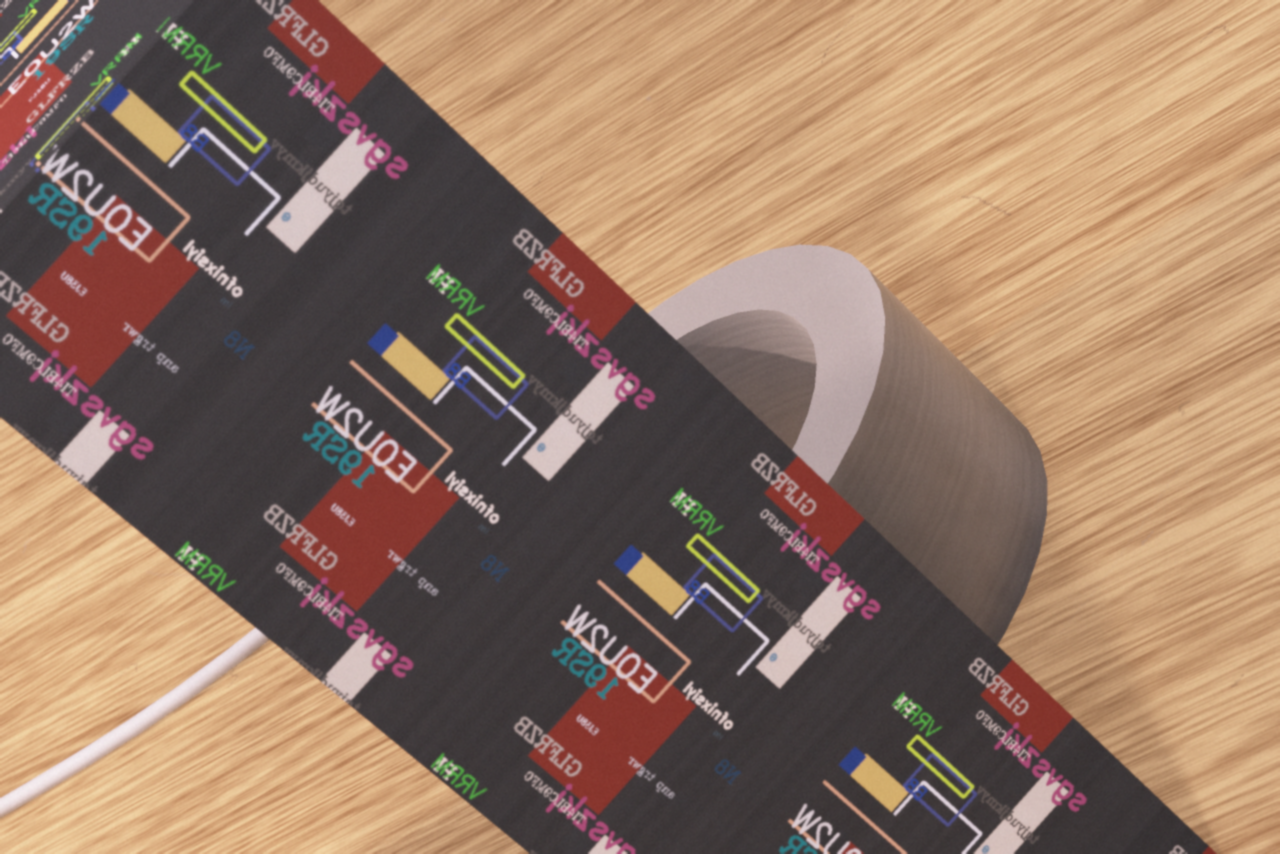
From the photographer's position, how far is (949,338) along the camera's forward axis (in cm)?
69.6

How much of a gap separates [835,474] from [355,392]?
151 mm

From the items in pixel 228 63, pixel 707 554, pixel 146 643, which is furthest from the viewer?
pixel 146 643

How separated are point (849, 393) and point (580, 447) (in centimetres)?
13.9

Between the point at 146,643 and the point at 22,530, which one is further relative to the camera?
the point at 22,530

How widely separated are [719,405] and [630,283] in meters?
0.331

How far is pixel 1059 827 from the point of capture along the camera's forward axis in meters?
0.525

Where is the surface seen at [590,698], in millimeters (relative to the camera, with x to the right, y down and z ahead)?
(-7, 38, 490)

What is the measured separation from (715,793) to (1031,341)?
197mm

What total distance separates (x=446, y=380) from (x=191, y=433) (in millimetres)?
36

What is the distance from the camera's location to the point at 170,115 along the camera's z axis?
445 mm

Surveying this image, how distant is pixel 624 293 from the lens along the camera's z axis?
47.4 centimetres

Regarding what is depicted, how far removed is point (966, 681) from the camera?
51.1cm

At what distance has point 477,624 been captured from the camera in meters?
0.481

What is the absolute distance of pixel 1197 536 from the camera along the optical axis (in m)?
0.597

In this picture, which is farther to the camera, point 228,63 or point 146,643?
point 146,643

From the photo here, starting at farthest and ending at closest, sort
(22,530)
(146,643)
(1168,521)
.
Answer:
(22,530), (146,643), (1168,521)

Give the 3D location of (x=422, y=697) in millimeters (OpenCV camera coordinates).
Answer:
(-30, 38, 481)

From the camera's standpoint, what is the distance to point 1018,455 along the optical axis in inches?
24.99

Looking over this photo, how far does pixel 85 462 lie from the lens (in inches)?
17.87

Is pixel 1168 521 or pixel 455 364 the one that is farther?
pixel 1168 521

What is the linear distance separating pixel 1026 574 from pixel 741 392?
0.080m

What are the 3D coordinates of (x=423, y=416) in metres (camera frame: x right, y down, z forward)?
(-0.029, -0.001, 0.469)
